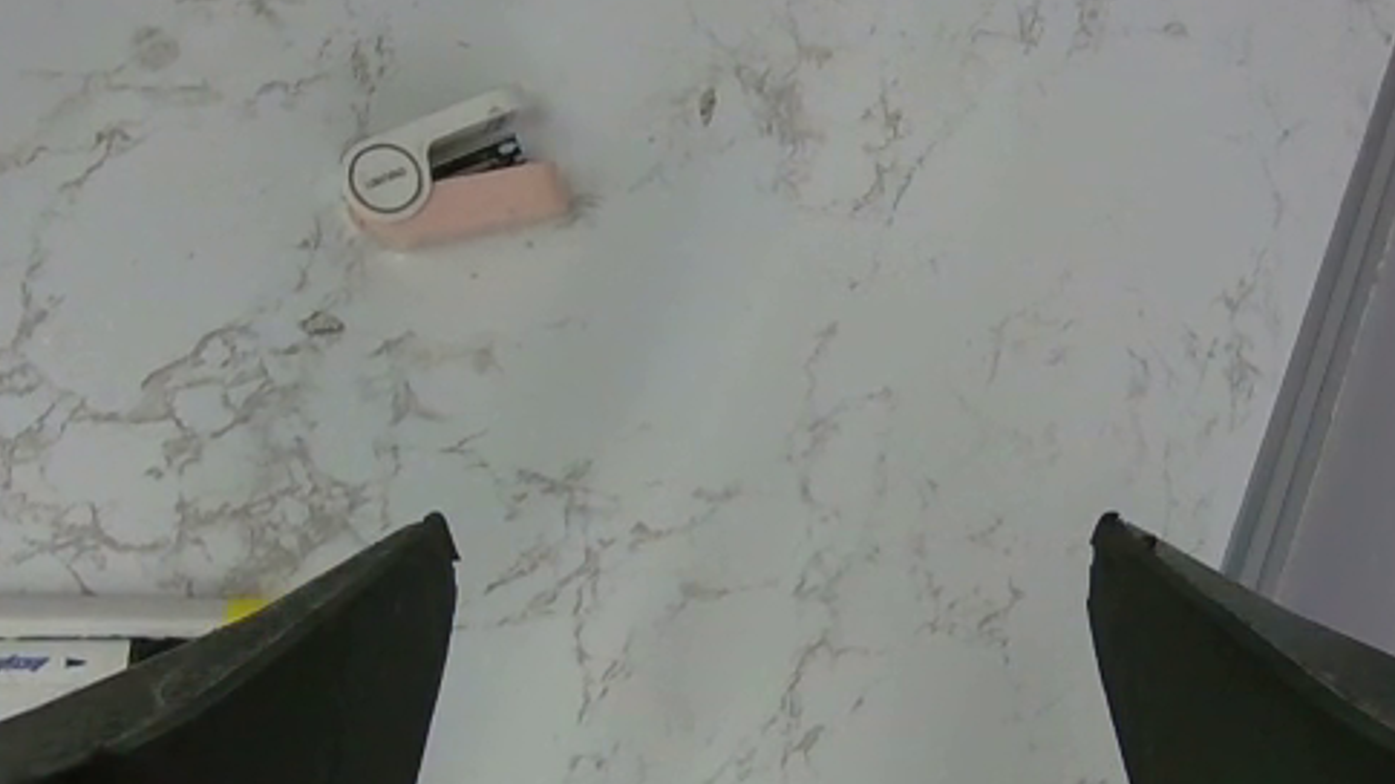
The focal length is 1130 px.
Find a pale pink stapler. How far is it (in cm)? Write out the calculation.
Location: (451, 174)
Endpoints: (356, 218), (526, 153)
Size in the image = sqrt((526 - 356)**2 + (218 - 153)**2) = 182 px
True size ~ 5.7 cm
Distance = focal length * true size / size in the image = 1130 * 5.7 / 182 = 35.4 cm
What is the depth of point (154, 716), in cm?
8.5
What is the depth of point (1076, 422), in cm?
45.0
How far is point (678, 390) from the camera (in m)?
0.39
